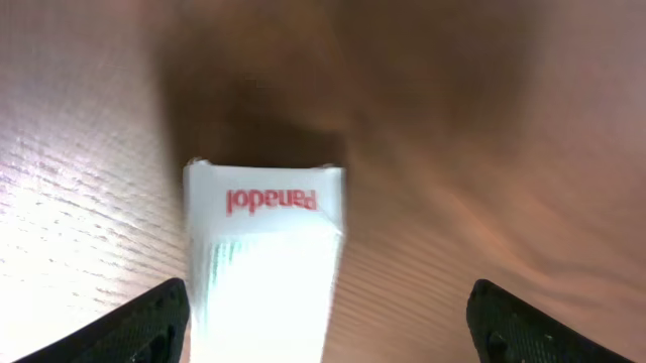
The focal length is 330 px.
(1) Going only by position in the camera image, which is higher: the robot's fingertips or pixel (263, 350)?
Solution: The robot's fingertips
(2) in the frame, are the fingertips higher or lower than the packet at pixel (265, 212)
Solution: Lower
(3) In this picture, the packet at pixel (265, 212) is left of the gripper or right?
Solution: Left
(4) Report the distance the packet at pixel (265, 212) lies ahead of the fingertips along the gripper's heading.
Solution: About 2.5 centimeters
